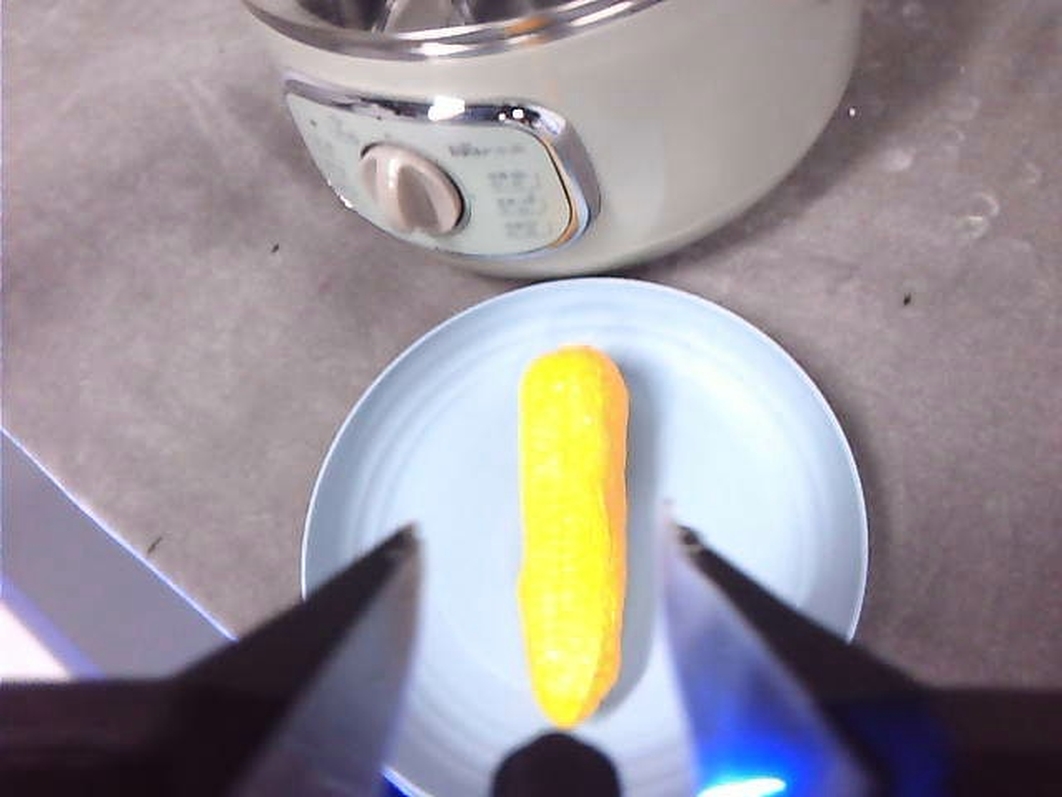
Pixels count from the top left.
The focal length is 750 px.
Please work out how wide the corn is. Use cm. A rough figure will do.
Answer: Approx. 3 centimeters.
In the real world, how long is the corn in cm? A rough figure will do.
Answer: Approx. 13 centimeters.
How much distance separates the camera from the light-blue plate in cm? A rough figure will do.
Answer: Approx. 28 centimeters.
